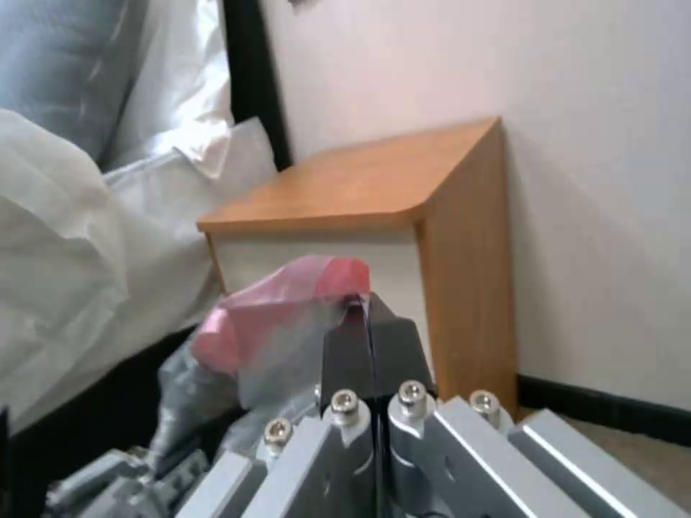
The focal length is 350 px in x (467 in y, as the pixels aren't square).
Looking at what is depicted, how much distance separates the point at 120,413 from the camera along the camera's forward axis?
1.786ft

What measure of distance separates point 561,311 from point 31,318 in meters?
0.789

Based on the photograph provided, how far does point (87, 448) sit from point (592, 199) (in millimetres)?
812

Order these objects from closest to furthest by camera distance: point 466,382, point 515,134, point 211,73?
point 466,382 → point 515,134 → point 211,73

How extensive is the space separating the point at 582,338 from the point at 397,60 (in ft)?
1.632

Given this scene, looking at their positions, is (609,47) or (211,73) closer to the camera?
(609,47)

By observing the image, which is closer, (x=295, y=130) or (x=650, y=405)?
(x=650, y=405)

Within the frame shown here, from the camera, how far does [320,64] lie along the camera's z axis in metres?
0.729

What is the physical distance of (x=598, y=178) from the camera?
0.521 meters

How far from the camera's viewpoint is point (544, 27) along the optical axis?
19.59 inches

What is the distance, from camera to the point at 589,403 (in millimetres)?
642

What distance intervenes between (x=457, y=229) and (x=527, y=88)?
0.258 meters

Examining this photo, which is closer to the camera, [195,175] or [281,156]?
[195,175]

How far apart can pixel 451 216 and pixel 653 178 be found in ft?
1.065

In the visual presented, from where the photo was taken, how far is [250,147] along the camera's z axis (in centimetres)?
75.1

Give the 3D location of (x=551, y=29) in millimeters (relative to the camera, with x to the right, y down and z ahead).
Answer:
(293, -252, 495)

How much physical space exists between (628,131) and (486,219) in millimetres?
213

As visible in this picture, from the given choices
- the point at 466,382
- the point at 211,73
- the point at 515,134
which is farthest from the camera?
the point at 211,73

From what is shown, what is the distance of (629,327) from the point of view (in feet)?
1.853

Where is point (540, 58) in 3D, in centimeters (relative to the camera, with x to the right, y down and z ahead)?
(28.7, -22.9, 51.4)

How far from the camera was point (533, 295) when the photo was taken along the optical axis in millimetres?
638

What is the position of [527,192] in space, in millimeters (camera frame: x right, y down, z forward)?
(305, -91, 585)

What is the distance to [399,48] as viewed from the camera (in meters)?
0.627
